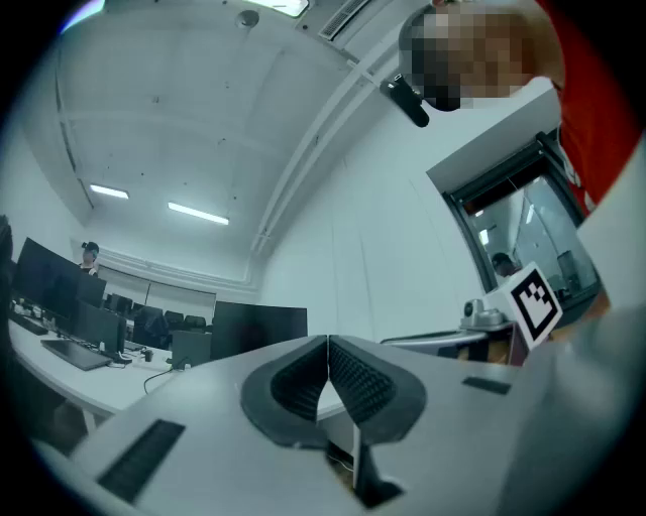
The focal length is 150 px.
(1) What distance separates the spot at pixel [331, 331] from the camera?
Solution: 1.14 metres
(2) From where this photo was taken, how far away is the spot at pixel [203, 172]?
Solution: 2.11 metres
(3) Find the depth of the spot at pixel [327, 178].
Solution: 1.71 metres
(4) How far does the camera sit from the spot at pixel [371, 149]?
Solution: 1.15 metres
(5) What's the spatial distance between the spot at pixel [189, 280] and the spot at pixel [234, 269]?
Solution: 1.18 metres
(6) Does the spot at pixel [281, 227] fall at a range of less than 1.7 metres from the camera?
Solution: No
(7) Quick sanity check: the spot at pixel [189, 280] more than 5.9 metres out from the camera?
Solution: No
(8) Please report the distance between the lens and the spot at pixel [234, 269].
Solution: 3.51 metres
